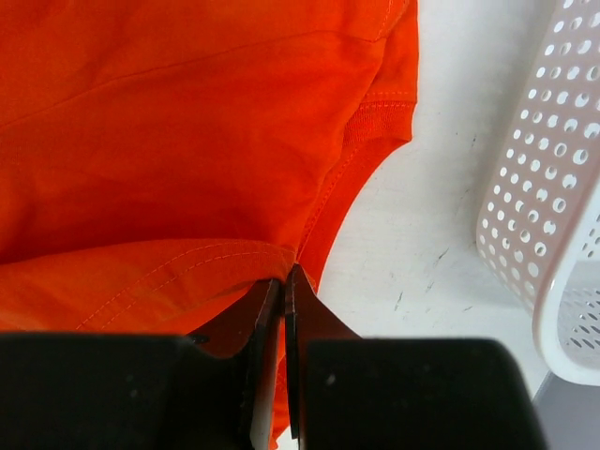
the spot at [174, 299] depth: 0.165 m.
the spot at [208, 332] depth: 0.078 m.
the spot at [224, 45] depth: 0.167 m.
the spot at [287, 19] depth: 0.169 m.
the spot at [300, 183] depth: 0.199 m.
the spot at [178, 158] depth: 0.182 m.
